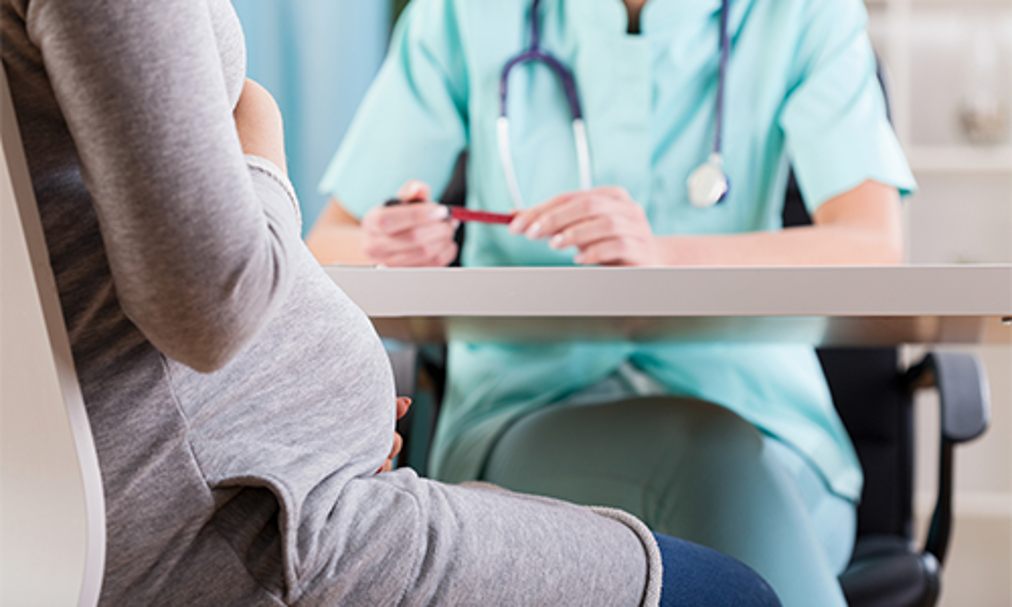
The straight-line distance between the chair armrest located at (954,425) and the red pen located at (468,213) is 62 centimeters.
